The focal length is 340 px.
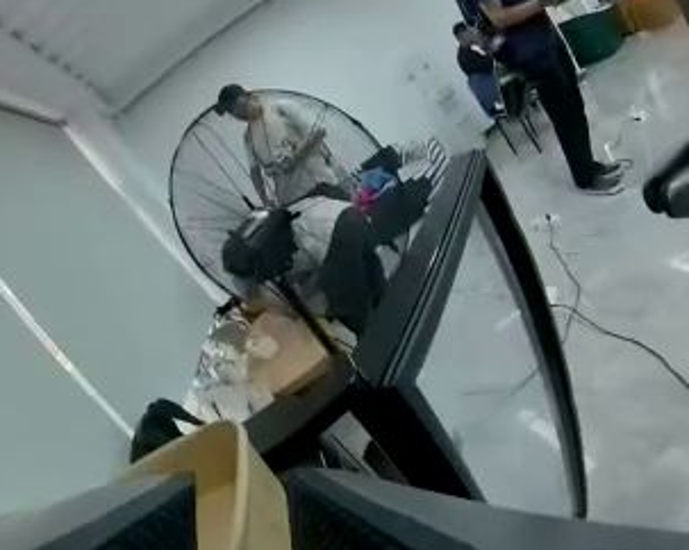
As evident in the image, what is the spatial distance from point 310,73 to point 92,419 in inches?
141.71

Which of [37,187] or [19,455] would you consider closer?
[19,455]

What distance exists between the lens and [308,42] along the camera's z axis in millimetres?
3234

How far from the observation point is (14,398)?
0.546 m

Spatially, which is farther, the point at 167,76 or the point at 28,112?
the point at 167,76

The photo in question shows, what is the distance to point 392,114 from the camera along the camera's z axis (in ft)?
11.932

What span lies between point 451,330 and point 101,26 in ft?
9.953

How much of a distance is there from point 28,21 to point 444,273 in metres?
2.589

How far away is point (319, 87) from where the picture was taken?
3370mm

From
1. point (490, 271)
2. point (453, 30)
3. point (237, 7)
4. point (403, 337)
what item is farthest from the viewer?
point (453, 30)

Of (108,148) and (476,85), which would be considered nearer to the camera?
(108,148)

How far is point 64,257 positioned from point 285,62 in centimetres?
303.4

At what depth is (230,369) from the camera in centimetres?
165.3

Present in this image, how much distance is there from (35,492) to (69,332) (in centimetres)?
58.9

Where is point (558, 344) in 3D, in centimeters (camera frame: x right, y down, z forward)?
(36.9, 10.9, 56.8)

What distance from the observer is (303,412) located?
0.641ft

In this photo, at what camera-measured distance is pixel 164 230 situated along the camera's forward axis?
2.418 m

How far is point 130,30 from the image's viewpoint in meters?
2.149

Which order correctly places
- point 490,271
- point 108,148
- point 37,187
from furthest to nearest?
point 108,148 → point 37,187 → point 490,271

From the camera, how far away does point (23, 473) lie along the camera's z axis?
1.497 feet

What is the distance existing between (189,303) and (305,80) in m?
2.570

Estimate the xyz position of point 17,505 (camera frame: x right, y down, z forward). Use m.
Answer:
(-0.646, 0.486, 0.400)

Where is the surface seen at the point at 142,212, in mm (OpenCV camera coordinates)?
(-1523, -517, 2312)
